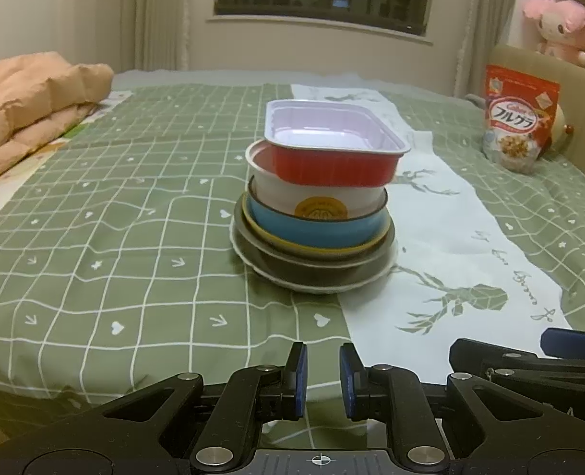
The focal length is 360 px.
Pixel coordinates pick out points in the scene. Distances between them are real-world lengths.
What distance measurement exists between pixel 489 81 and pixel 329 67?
1.549 metres

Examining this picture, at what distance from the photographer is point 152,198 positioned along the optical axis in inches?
19.11

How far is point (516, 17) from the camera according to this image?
1196 mm

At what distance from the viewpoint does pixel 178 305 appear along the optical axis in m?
0.323

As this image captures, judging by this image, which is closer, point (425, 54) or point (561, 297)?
point (561, 297)

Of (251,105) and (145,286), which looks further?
(251,105)

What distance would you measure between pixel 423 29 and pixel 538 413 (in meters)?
2.540

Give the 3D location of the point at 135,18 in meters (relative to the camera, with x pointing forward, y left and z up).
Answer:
(1.871, 1.044, 1.442)

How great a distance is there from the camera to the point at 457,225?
48.9 centimetres

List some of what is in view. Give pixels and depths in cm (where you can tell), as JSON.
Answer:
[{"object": "gold label", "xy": [321, 203], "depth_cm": 30.7}, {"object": "peach quilted jacket", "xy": [6, 106]}, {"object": "dark round pan", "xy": [318, 267], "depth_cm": 32.8}, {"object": "blue bowl", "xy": [318, 231], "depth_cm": 32.0}, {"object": "green checked cover", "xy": [78, 246], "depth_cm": 38.6}]

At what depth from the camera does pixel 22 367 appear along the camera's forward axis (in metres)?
0.253

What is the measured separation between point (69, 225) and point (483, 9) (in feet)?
7.939

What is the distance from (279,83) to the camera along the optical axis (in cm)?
116.7

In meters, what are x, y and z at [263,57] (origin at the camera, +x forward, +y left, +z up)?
(2.105, 0.203, 1.154)

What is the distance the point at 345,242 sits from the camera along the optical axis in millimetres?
327

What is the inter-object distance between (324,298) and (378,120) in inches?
7.48

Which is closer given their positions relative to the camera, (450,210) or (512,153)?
(450,210)

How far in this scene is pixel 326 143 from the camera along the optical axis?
379 millimetres
